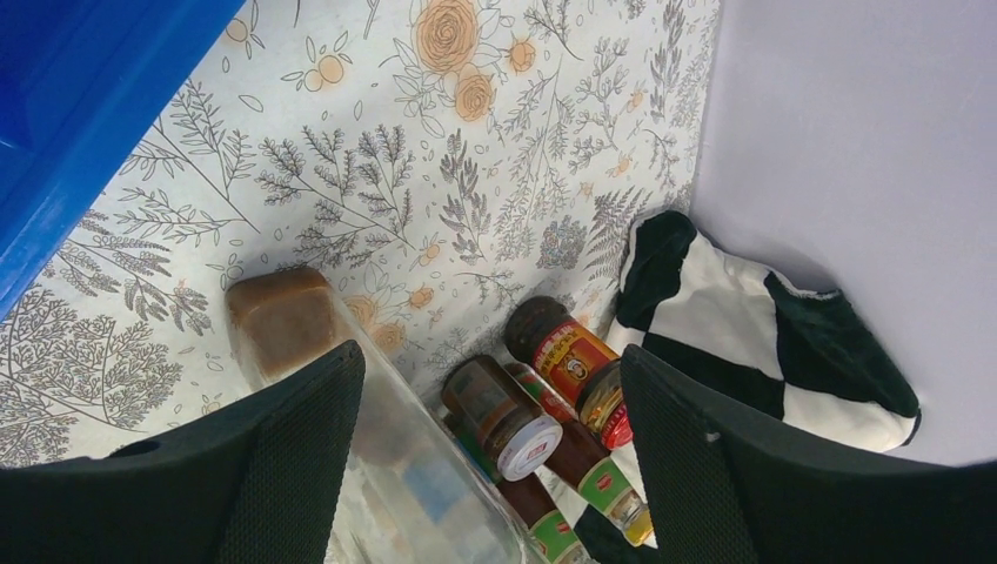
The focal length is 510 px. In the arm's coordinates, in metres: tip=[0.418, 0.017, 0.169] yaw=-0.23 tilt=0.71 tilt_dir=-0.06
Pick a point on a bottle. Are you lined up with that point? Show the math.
Bottle: at (548, 341)
Where the gripper would land if it went straight down: (277, 145)
Gap right in the picture: about 0.151 m
Gap up in the picture: about -0.211 m
Picture right, in the arm's axes = (cos(yaw), sin(yaw)) = (cos(-0.23), sin(-0.23)) = (0.974, -0.228)
Picture up, in the arm's axes = (-sin(yaw), cos(yaw)) = (0.228, 0.974)
Move = gap right * picture right + gap up * picture up = 0.151 * (0.974, -0.228) + (-0.211) * (0.228, 0.974) = (0.099, -0.240) m
Goal = tip + move = (0.418, 0.017) + (0.099, -0.240) = (0.517, -0.223) m
Distance to move = sqrt(0.099^2 + (-0.240)^2) = 0.260 m
Lined up (within 0.02 m)? 0.260 >= 0.02, so no
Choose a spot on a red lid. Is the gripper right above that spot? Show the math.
Red lid: at (617, 435)
Where the gripper would land if it went straight down: (277, 145)
Gap right in the picture: about 0.141 m
Gap up in the picture: about -0.234 m
Picture right, in the arm's axes = (cos(yaw), sin(yaw)) = (cos(-0.23), sin(-0.23)) = (0.974, -0.228)
Picture up, in the arm's axes = (-sin(yaw), cos(yaw)) = (0.228, 0.974)
Move = gap right * picture right + gap up * picture up = 0.141 * (0.974, -0.228) + (-0.234) * (0.228, 0.974) = (0.084, -0.260) m
Goal = tip + move = (0.418, 0.017) + (0.084, -0.260) = (0.502, -0.243) m
Distance to move = sqrt(0.084^2 + (-0.260)^2) = 0.273 m
Lined up (within 0.02 m)? 0.273 >= 0.02, so no
